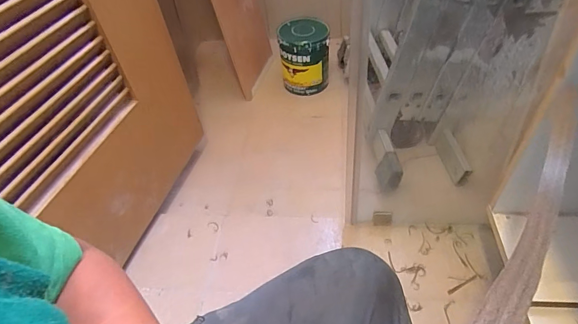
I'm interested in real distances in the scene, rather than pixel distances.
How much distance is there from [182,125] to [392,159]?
58.4 cm

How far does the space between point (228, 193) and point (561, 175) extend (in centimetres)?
78.7

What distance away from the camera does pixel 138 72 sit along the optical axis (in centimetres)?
90.4

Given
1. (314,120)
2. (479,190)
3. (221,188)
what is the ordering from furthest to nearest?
(314,120) → (221,188) → (479,190)

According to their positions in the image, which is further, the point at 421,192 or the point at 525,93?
the point at 421,192

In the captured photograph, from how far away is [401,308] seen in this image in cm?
45.9

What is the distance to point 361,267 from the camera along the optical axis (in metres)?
0.437

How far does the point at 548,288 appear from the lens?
59.4 centimetres

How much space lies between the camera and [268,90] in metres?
1.321

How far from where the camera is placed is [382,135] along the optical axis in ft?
3.327

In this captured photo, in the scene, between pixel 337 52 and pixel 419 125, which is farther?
pixel 337 52

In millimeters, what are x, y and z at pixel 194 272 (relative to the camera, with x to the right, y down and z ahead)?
(-225, 264, 901)

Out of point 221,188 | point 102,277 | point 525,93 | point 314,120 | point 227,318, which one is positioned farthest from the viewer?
point 314,120

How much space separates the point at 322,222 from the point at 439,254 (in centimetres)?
28.0

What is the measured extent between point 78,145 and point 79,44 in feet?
0.624

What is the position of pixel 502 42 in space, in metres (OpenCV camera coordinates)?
(0.305, -0.172, 0.512)

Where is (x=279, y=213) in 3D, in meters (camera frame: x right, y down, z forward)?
(-0.023, 0.133, 0.964)

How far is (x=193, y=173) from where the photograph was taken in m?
1.105

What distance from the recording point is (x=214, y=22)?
1.464 meters

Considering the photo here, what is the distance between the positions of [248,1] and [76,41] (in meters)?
0.793

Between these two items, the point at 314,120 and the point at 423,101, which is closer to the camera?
the point at 423,101

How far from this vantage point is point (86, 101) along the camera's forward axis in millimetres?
730

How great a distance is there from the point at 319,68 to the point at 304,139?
24.1 cm
